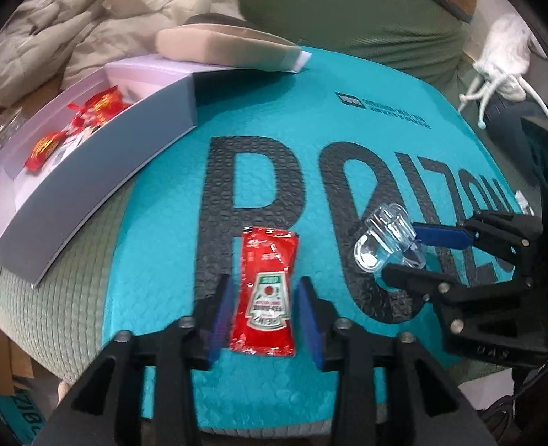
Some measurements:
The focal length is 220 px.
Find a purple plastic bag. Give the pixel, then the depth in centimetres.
Not in view
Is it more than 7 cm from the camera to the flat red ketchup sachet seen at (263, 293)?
Yes
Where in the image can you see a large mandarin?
Not visible
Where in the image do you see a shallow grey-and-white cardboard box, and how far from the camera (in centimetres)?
(105, 150), 11.9 cm
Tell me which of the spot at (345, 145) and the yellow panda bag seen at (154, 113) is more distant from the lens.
No yellow panda bag in this image
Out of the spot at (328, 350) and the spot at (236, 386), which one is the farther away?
The spot at (236, 386)
